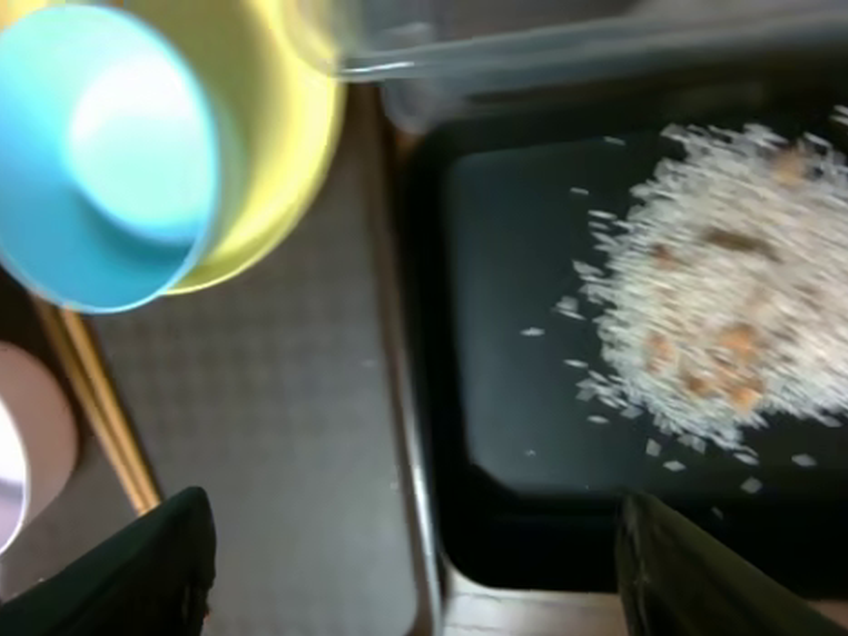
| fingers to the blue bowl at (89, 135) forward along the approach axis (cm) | 21.9 |
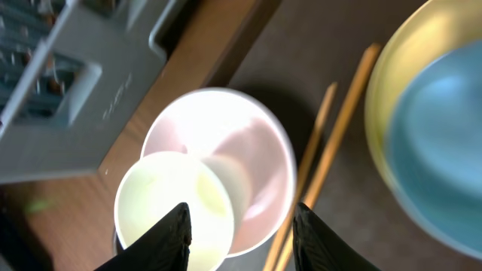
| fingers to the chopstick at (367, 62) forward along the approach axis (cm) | 12.4 |
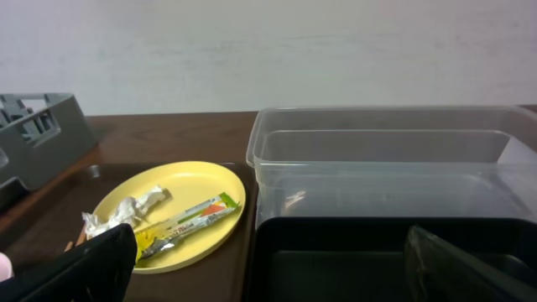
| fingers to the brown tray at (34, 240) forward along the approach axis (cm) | 17.6 |
